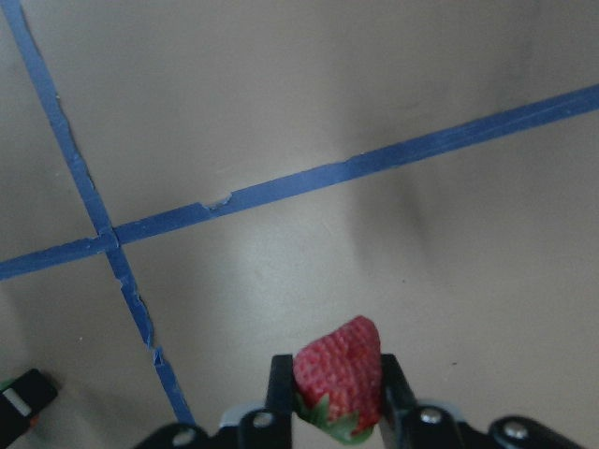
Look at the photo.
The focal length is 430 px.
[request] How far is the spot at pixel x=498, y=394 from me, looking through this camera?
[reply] approximately 0.217 m
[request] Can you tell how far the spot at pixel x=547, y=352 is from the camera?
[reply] approximately 0.207 m
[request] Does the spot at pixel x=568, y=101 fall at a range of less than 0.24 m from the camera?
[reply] yes
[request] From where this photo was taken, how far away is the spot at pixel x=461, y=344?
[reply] approximately 0.212 m
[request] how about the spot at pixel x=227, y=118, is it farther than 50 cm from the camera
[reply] no
